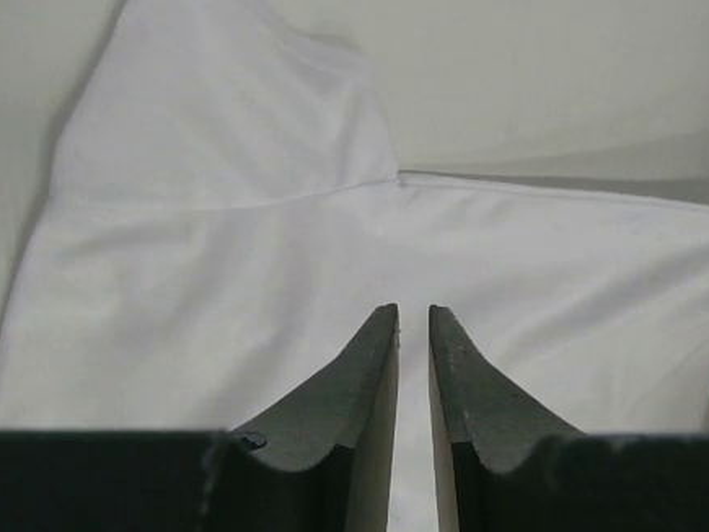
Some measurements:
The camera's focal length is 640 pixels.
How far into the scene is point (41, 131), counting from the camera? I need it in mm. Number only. 309
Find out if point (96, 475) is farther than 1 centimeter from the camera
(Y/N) Y
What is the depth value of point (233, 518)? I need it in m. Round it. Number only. 0.04
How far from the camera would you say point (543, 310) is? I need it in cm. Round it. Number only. 46
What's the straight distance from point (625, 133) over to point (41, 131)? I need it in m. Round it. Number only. 0.38
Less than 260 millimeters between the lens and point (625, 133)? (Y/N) N
